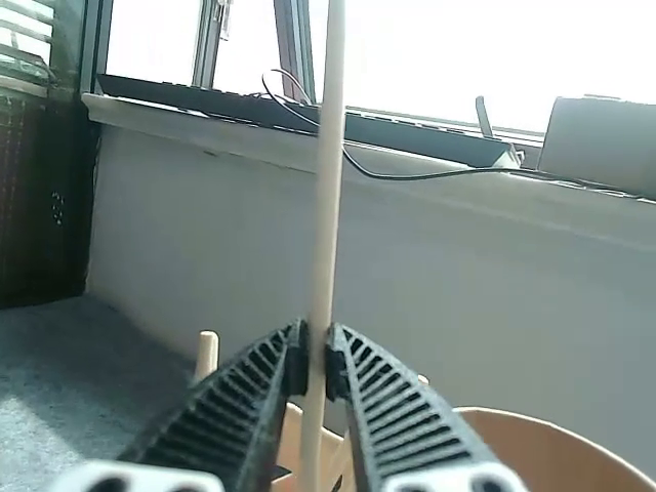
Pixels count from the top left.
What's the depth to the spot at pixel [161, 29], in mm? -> 623 millimeters
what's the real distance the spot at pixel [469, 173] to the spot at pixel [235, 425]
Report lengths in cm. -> 27.7 centimeters
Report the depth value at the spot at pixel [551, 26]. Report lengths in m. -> 0.604 meters
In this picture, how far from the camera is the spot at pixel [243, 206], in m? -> 0.497 meters
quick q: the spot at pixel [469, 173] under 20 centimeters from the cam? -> No
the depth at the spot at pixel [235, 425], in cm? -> 8.8 centimeters
